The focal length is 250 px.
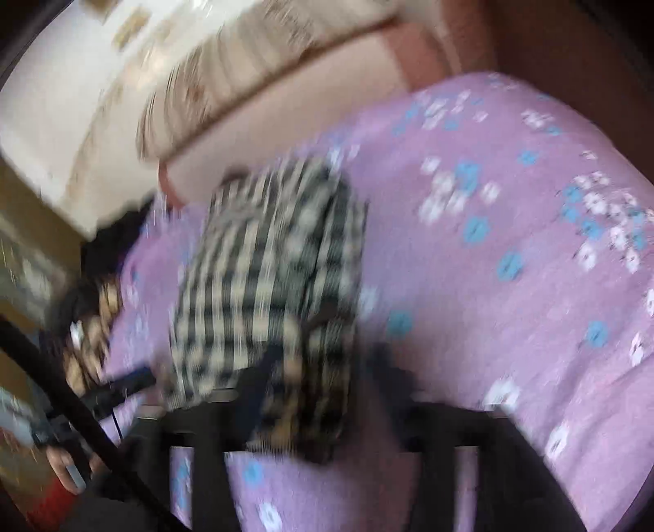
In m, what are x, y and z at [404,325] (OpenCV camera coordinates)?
(0.056, 0.030, 0.167)

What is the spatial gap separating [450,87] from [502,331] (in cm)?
43.6

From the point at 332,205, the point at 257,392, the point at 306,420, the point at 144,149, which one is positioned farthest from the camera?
the point at 144,149

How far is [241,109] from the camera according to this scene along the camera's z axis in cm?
42.2

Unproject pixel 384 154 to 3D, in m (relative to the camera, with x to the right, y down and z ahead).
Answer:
(0.076, -0.159, 0.281)

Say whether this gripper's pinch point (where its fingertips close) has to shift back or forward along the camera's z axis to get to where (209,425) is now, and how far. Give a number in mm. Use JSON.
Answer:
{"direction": "back", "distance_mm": 68}

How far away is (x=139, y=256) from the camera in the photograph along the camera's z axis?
60.8 cm

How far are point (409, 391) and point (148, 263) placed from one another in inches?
29.26

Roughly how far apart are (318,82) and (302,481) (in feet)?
1.900

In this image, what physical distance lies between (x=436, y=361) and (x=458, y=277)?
0.203 ft

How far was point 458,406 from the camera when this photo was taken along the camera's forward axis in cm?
11.8

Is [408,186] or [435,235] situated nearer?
[435,235]

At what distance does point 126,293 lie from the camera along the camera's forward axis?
0.586 metres

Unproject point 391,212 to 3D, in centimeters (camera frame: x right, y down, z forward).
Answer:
(6.5, -6.5, 22.7)

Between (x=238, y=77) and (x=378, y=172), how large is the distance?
38.1cm

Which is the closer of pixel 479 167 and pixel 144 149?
pixel 479 167

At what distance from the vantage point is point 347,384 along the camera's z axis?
0.160 m

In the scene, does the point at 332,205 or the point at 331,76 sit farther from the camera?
the point at 331,76

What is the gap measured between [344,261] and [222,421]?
0.508ft

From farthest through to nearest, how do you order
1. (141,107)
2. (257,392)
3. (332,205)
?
(141,107) > (332,205) > (257,392)

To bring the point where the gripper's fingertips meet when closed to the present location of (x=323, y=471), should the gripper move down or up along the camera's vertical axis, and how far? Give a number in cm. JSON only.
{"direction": "down", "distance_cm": 9.2}

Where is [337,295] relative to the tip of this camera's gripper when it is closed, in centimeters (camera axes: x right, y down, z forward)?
(0.9, -2.6, 5.8)

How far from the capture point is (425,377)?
0.139 metres

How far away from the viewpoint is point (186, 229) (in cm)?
57.8

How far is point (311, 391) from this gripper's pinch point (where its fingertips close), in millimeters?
43

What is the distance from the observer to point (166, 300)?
1.366 ft

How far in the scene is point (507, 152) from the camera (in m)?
0.183
